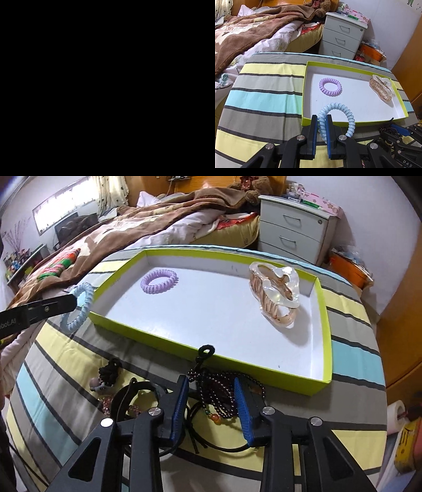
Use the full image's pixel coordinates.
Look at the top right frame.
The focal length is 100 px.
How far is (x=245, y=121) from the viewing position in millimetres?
148

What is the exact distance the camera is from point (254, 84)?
210 mm

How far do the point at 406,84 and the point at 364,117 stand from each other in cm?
93.7

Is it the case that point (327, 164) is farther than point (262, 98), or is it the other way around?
point (262, 98)

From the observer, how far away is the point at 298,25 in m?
0.745

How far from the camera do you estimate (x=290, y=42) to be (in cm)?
66.1

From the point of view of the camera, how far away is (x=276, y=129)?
0.154 m

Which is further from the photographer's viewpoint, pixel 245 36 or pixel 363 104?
pixel 245 36

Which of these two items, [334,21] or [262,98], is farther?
[334,21]

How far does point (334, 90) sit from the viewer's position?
9.42 inches

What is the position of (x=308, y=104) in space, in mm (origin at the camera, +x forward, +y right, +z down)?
(200, -20, 41)

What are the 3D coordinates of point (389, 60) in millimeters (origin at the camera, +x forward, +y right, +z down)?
(1203, 1042, -368)

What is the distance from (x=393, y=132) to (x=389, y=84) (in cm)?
14.5

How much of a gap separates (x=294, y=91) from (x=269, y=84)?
6.4cm

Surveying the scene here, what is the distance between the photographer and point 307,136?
3.01 inches

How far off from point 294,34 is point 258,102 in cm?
66.0

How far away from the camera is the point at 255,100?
0.601ft
